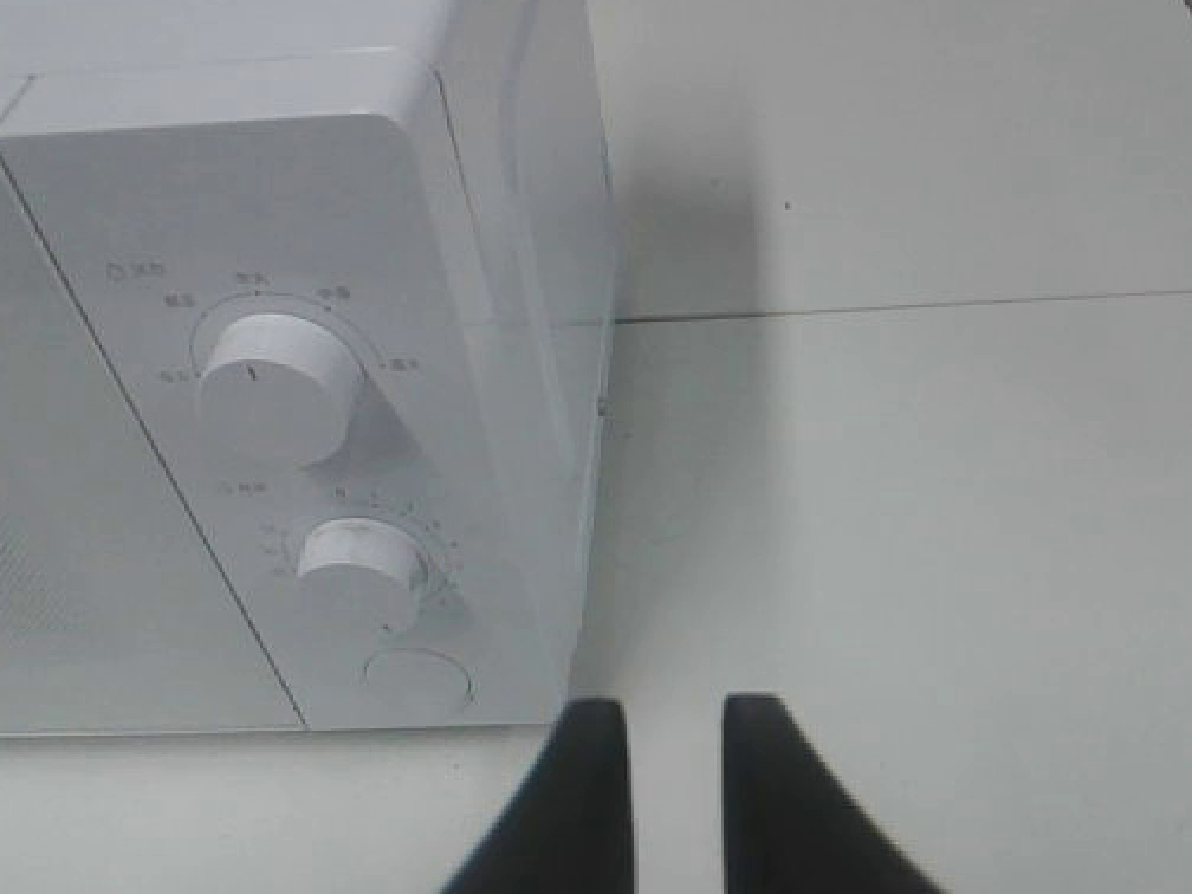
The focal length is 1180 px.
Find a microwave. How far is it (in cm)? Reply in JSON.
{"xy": [256, 256], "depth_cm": 28.3}
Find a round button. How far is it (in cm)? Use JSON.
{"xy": [282, 384], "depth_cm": 29.1}
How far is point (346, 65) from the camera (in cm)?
27.0
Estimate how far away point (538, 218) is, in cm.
39.8
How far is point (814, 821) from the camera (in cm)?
9.0
